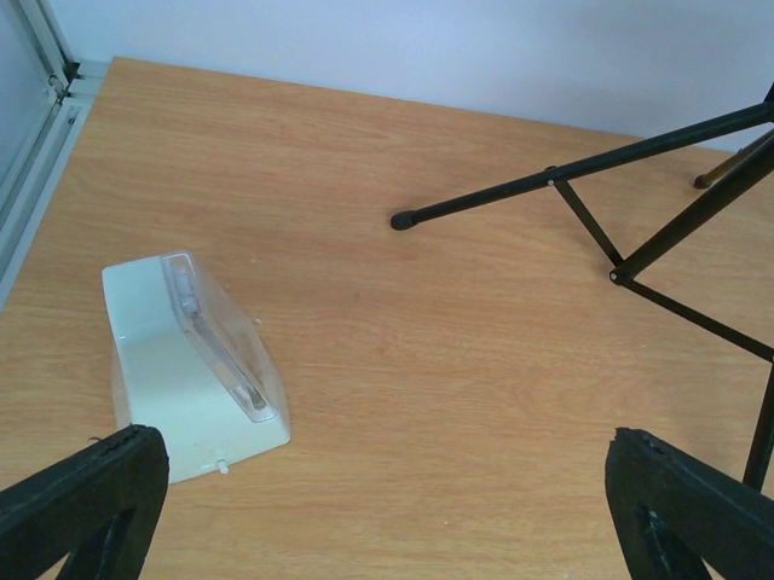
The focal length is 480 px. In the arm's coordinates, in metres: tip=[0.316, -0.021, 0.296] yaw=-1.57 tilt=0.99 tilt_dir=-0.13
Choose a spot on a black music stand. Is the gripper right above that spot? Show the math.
Black music stand: at (751, 163)
Spot straight below the gripper: (308, 529)
Error right in the picture ≈ 0.279 m
Error up in the picture ≈ 0.226 m
Picture right, in the arm's axes = (cos(yaw), sin(yaw)) = (cos(-1.57), sin(-1.57)) = (0.001, -1.000)
Picture up, in the arm's axes = (-sin(yaw), cos(yaw)) = (1.000, 0.001)
Move = error right × picture right + error up × picture up = 0.279 × (0.001, -1.000) + 0.226 × (1.000, 0.001) = (0.226, -0.279) m
Goal = tip + move = (0.316, -0.021) + (0.226, -0.279) = (0.542, -0.300) m
Length of the move = √(0.226² + (-0.279)²) = 0.359 m
Lined up (within 0.02 m)? 0.359 ≥ 0.02, so no
